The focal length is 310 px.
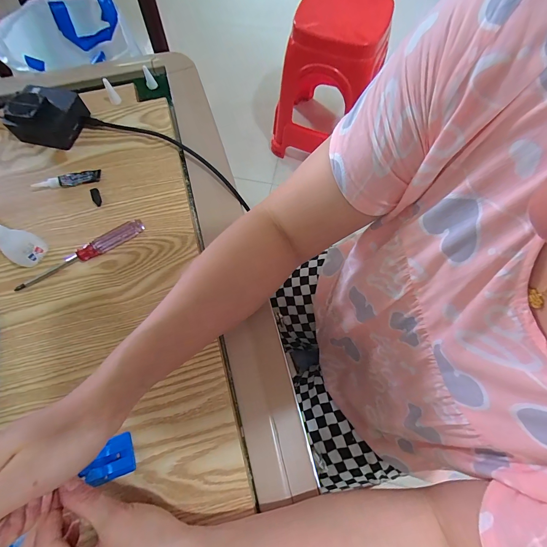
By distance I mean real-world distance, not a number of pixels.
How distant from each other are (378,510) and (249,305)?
20.3 cm

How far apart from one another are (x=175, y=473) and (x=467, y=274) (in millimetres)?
304

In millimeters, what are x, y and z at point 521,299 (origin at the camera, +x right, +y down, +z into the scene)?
(166, 18, 206)

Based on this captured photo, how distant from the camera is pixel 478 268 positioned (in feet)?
0.719

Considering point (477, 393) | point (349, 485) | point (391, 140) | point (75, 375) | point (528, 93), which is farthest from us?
point (349, 485)

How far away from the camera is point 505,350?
0.217 meters

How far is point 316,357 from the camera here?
0.613m

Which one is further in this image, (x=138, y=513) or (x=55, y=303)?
(x=55, y=303)

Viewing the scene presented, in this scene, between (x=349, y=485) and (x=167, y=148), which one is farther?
(x=349, y=485)

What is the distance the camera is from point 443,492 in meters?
0.265

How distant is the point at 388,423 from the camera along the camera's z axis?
1.230 feet

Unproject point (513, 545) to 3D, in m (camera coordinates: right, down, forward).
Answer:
(0.155, 0.175, 0.197)

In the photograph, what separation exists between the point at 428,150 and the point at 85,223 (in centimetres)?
38.0

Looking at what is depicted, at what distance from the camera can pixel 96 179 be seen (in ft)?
1.310

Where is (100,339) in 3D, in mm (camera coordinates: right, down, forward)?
(-185, 71, 329)

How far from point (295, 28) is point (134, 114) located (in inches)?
31.89

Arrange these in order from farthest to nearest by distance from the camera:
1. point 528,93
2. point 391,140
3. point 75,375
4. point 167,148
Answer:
1. point 167,148
2. point 75,375
3. point 391,140
4. point 528,93

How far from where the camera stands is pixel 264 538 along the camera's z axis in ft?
0.761

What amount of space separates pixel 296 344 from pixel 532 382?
423 mm

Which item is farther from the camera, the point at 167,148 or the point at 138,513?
the point at 167,148

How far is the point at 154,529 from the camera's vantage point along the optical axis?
0.719ft

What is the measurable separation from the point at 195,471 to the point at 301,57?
1.161m

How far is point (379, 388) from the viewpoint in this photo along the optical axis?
1.297 ft
